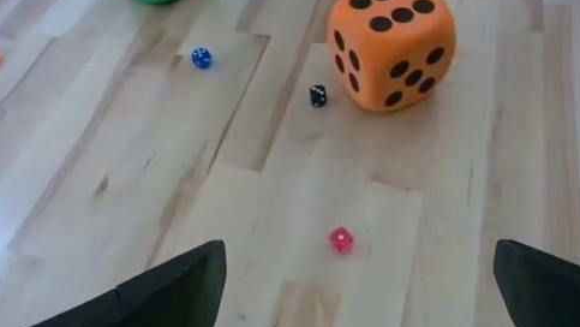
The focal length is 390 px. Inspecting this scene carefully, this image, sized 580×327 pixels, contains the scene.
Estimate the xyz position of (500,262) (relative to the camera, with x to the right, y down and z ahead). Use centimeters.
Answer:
(5.7, 2.7, 9.9)

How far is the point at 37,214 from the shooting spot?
332 millimetres

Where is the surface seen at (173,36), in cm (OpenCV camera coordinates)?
(-12.0, -13.1, 42.6)

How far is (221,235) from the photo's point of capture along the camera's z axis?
0.988 ft

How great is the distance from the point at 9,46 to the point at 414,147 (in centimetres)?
43.5

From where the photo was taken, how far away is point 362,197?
301 mm

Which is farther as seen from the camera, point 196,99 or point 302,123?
point 196,99

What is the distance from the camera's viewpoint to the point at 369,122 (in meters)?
0.338

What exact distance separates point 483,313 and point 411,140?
5.77 inches

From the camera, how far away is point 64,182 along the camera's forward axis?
345 millimetres

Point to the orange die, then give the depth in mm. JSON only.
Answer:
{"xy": [390, 41], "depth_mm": 278}

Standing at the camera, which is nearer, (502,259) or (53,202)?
(502,259)

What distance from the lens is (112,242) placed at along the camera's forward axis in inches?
12.20

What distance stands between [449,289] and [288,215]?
129 millimetres

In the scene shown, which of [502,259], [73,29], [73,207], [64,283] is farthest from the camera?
[73,29]

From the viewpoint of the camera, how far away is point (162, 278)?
0.081 meters

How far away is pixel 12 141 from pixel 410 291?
37.0cm

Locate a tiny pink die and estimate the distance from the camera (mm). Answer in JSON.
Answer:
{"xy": [342, 242], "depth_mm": 272}

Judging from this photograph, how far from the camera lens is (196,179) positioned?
33.0 centimetres
